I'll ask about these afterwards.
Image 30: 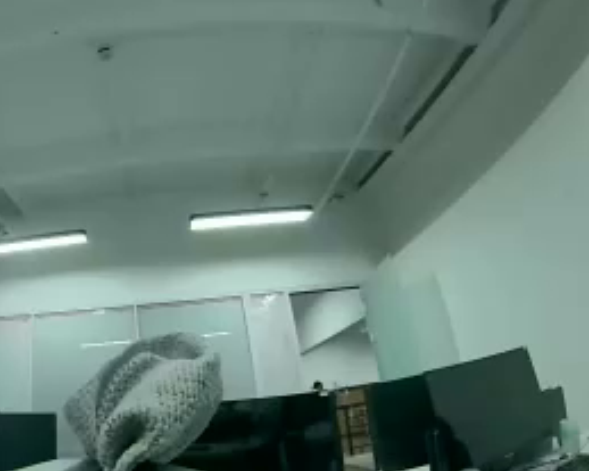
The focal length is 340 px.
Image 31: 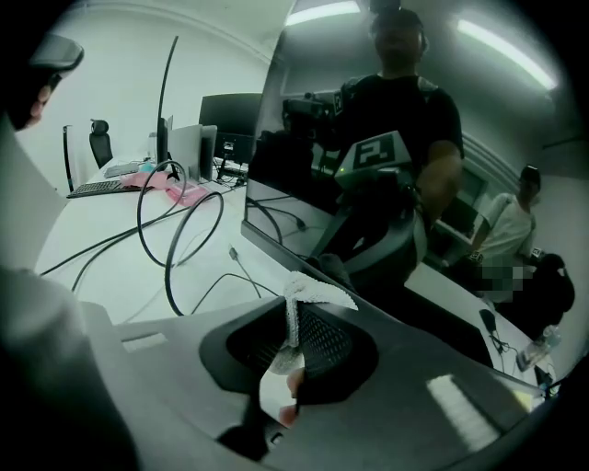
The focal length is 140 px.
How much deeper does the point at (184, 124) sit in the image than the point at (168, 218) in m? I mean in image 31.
1.30 metres
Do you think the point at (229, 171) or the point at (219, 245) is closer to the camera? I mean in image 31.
The point at (219, 245)
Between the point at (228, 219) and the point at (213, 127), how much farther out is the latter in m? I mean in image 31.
0.10 metres
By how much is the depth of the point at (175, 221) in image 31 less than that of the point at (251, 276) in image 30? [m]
3.59 metres
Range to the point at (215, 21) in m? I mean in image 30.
2.07 metres
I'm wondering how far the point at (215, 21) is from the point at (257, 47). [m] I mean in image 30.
0.61 metres
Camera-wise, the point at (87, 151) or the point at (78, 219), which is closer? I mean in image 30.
The point at (87, 151)
